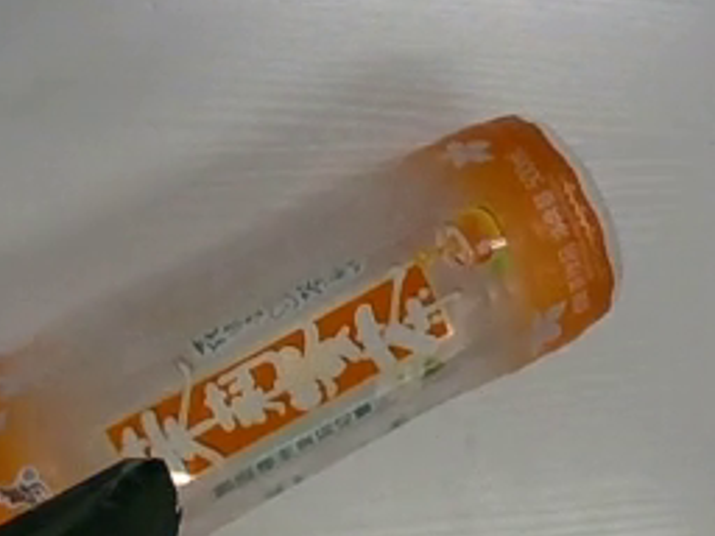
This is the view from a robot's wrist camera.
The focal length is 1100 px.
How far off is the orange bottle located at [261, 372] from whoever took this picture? 258 mm
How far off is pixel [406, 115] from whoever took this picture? 324 mm
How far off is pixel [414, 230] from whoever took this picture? 269 mm
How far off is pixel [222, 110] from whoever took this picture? 310 mm
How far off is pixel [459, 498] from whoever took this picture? 336 mm
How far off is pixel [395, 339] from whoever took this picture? 265 mm
